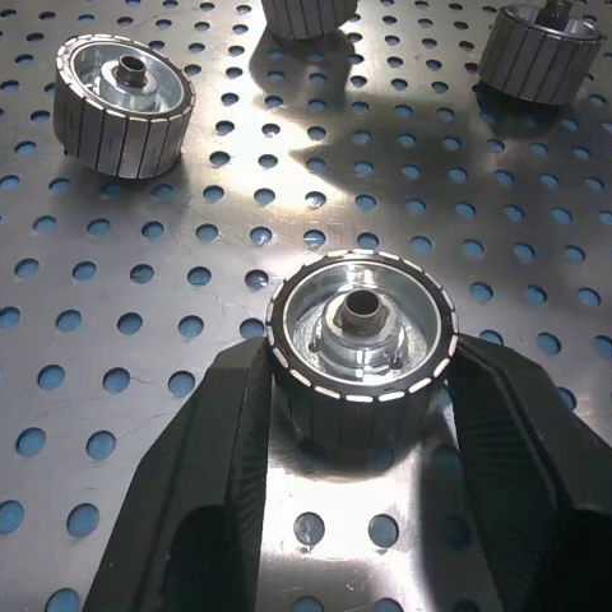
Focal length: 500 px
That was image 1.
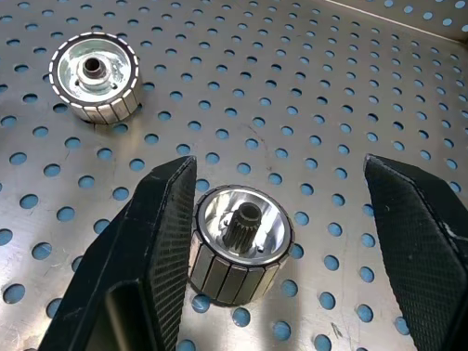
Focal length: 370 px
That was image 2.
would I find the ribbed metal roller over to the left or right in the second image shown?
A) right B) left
B
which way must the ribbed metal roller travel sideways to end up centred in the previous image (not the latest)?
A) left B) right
B
